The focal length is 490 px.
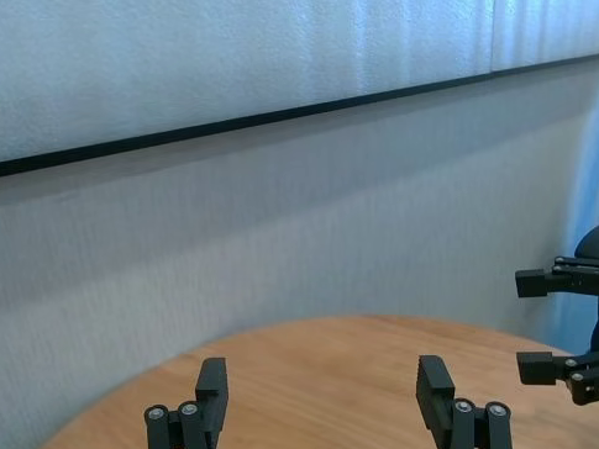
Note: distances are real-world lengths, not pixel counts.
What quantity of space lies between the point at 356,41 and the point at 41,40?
1.143 feet

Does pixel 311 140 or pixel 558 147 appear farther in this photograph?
pixel 558 147

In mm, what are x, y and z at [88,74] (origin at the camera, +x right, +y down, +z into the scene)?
(-174, -123, 398)

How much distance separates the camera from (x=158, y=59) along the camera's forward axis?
1.421ft

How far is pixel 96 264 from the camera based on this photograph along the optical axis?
0.456 metres

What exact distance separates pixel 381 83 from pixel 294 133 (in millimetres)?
141

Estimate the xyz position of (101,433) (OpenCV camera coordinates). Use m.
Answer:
(-0.181, 0.192, 0.431)

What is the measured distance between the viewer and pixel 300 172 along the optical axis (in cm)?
60.1

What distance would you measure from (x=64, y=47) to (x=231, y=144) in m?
0.191

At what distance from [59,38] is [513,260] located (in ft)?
3.234

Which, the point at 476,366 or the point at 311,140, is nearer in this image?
the point at 476,366

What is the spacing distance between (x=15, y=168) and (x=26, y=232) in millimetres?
65

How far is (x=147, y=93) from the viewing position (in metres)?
0.433

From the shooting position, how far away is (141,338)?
505mm

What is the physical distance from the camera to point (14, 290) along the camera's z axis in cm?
41.2

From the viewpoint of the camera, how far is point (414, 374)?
1.571 ft

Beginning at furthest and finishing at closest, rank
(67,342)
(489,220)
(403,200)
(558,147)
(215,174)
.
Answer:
(558,147)
(489,220)
(403,200)
(215,174)
(67,342)

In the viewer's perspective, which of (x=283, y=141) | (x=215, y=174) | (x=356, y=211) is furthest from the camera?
(x=356, y=211)

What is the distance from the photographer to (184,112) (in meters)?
0.460

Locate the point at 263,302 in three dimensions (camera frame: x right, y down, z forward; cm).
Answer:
(-4.5, 9.9, 60.9)

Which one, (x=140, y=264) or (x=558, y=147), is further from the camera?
(x=558, y=147)

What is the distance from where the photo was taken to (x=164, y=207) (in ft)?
1.612

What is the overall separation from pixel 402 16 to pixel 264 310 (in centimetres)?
41.2
